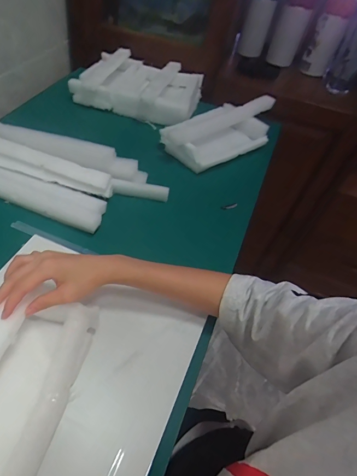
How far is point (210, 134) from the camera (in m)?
0.66
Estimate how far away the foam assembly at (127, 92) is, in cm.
80.6
